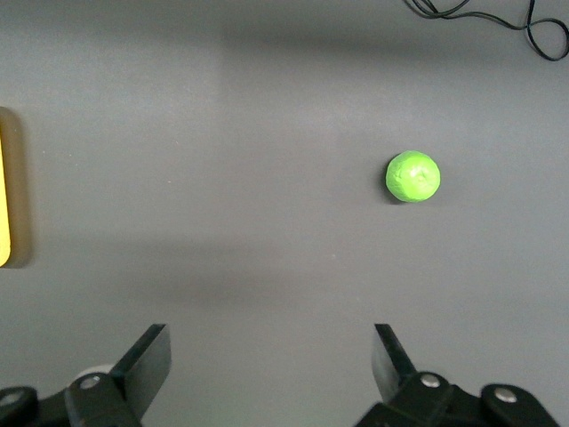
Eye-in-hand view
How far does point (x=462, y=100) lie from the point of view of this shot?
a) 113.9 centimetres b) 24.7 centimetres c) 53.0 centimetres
c)
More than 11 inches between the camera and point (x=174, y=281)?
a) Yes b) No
a)
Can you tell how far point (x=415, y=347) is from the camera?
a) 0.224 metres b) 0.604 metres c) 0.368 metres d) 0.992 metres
b)
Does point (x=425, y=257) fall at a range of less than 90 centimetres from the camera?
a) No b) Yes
b)
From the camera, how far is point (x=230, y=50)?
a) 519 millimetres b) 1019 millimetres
a)
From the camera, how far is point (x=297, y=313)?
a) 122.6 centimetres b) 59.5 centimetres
b)
